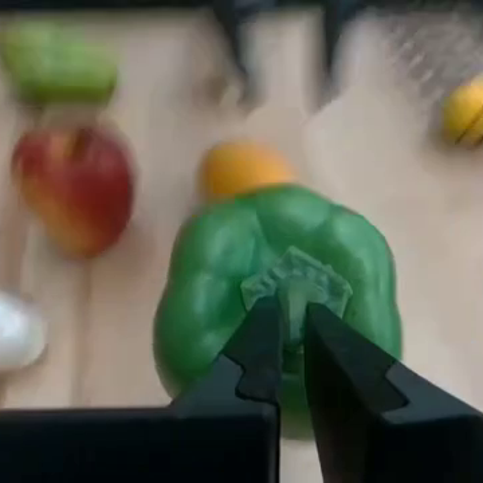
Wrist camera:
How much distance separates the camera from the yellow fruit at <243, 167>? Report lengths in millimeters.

It's 302 millimeters away.

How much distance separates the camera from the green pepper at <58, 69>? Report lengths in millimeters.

It's 375 millimeters away.

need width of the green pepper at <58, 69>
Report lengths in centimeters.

Around 6.5 centimeters across.

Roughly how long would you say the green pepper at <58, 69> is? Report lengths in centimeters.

I'd say 9.3 centimeters.

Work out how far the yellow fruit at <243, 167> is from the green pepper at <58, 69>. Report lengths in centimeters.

Around 20.4 centimeters, point to point.

